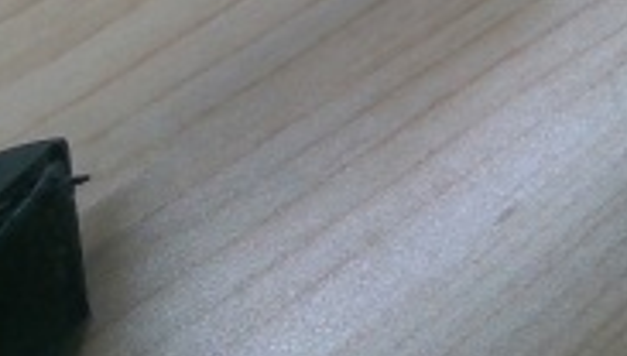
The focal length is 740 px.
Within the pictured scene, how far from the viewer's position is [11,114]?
0.109 meters

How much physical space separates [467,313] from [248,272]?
2.9cm

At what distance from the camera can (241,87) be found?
11.0cm

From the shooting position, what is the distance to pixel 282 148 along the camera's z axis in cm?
10.6

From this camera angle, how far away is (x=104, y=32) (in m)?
0.114

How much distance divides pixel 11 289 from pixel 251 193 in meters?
0.038

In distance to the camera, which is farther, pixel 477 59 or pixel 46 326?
pixel 477 59

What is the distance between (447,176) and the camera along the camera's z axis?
4.08 inches

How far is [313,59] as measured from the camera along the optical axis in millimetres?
111

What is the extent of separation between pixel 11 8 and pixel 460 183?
7.5cm

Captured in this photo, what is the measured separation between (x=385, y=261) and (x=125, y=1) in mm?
58

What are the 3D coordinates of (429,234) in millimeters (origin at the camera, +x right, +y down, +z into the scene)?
(16, 8, 101)

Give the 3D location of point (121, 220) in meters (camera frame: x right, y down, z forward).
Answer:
(-0.026, 0.006, 0.103)

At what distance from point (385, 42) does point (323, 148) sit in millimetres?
20

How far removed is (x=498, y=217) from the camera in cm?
10.1

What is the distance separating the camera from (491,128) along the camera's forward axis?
106mm

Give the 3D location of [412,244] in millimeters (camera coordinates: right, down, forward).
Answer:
(13, 9, 100)

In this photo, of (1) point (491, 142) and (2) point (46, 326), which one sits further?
(1) point (491, 142)

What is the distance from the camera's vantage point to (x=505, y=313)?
0.317ft

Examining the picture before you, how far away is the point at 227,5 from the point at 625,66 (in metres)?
0.062
